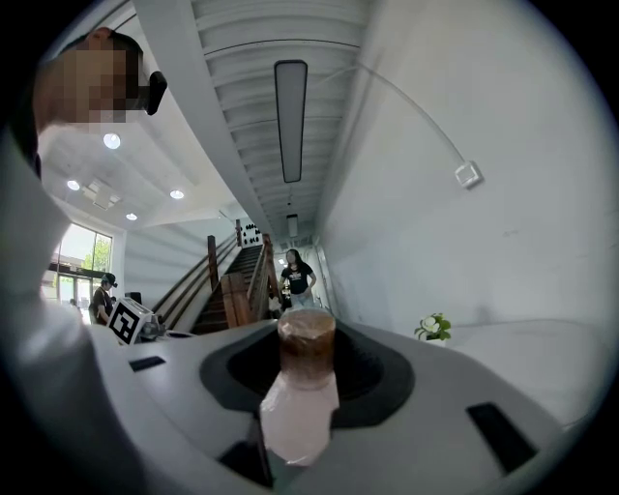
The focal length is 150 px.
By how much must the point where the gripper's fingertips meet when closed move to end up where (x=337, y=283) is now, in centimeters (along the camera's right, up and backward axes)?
(52.1, -67.4, -280.6)

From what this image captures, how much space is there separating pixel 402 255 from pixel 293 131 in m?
1.282

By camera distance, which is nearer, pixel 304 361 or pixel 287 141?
pixel 304 361

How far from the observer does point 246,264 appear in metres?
4.185

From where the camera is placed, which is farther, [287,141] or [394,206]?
[287,141]

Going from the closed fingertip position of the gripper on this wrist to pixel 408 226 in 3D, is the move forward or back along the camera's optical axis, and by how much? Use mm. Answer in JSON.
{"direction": "forward", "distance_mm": 723}

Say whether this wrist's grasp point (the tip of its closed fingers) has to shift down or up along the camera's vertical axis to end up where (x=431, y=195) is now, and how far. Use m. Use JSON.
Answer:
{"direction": "up", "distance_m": 0.328}

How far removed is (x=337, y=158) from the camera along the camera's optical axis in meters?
1.648

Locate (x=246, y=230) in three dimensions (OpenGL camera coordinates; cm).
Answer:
(-341.0, 92.5, -712.3)

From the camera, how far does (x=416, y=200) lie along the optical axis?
72.0 cm

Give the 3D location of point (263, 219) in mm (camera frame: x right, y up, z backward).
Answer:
(-986, 580, -2847)

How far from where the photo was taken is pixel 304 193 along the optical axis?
8.599 ft

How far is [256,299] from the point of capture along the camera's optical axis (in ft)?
5.684

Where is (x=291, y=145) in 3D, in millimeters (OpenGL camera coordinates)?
(-181, 918, -1131)

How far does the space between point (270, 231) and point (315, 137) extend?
2504 millimetres

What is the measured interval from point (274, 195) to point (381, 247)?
6.645 ft

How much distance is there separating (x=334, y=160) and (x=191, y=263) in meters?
3.178

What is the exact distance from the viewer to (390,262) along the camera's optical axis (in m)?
1.089

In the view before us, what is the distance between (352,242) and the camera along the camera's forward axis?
1.783 meters

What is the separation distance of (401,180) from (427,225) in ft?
1.091

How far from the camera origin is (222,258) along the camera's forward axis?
3702 mm

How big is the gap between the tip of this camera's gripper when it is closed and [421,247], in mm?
927

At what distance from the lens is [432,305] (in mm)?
695

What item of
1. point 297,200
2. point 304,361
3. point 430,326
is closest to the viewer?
point 304,361

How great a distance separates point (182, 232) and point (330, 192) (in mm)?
2920

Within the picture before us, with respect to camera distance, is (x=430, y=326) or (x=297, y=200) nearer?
(x=430, y=326)

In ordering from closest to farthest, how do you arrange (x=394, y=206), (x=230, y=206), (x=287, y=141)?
1. (x=394, y=206)
2. (x=287, y=141)
3. (x=230, y=206)
